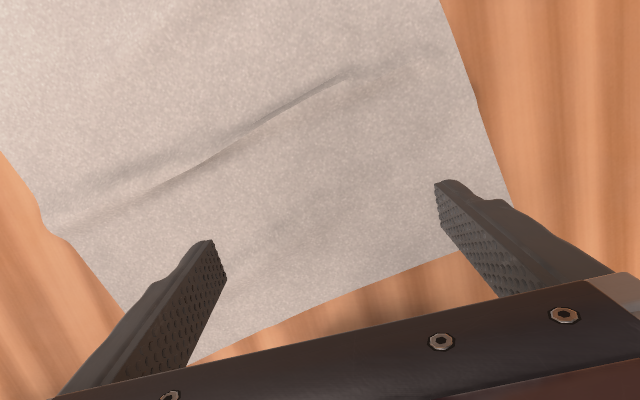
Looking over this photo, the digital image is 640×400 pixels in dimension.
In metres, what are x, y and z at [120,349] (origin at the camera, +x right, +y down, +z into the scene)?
(-0.058, 0.044, 0.109)

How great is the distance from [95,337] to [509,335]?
0.329 metres

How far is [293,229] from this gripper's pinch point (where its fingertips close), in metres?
0.080

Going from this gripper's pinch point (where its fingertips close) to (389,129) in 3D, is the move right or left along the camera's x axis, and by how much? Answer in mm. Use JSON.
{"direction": "right", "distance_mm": 43}

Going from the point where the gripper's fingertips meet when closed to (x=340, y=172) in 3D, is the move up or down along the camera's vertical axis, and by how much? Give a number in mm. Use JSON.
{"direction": "up", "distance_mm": 35}

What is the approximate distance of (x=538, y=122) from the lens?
244mm

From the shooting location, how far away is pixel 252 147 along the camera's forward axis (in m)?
0.249

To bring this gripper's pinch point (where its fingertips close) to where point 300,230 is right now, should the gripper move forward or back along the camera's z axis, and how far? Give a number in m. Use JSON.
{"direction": "forward", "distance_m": 0.076}

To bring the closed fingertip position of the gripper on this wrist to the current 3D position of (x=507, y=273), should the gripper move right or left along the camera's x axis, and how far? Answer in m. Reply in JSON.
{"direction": "right", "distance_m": 0.052}

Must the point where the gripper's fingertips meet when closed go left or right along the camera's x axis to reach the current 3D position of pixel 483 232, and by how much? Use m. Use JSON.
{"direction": "right", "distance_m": 0.050}

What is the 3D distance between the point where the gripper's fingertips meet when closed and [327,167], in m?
0.079

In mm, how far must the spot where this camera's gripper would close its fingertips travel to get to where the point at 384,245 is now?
98

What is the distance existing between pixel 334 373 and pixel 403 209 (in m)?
0.208

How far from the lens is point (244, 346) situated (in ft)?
0.984

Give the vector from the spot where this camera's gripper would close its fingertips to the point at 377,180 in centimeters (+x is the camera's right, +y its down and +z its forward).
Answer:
(3.6, -3.0, 7.0)

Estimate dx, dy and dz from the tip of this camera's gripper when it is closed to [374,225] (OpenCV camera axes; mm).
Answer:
(36, 2, 82)

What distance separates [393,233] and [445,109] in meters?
0.092

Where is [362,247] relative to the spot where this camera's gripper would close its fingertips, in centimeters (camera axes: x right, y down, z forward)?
(2.8, 1.8, 8.7)

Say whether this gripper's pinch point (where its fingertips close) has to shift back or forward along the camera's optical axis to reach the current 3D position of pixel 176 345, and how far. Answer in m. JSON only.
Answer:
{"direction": "back", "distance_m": 0.054}

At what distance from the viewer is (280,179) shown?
0.842 ft
